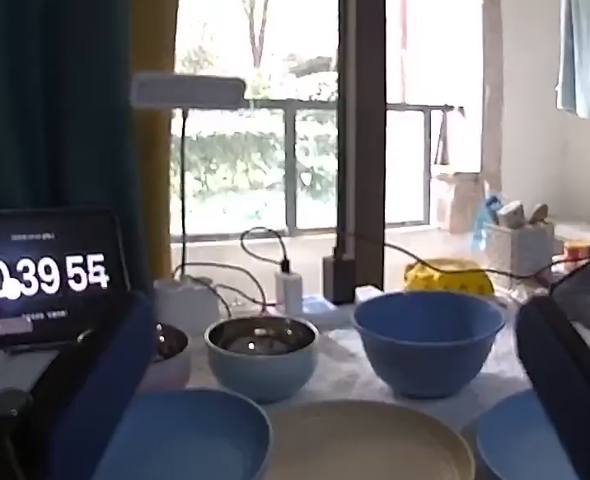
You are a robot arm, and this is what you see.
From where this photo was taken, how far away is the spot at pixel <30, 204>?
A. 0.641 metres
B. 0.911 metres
A.
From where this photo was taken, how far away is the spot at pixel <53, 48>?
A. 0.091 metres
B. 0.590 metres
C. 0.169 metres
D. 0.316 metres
B.
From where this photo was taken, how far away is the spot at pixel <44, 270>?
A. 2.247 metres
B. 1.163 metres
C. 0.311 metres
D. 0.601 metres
D.
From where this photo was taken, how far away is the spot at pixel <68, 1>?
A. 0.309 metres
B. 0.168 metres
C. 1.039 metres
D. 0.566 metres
D.
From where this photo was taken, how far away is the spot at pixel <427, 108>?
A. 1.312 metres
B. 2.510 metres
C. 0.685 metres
B.
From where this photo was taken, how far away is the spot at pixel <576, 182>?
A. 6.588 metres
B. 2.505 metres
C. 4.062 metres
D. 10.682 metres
B.
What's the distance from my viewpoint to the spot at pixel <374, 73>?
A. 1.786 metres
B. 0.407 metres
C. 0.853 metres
C.
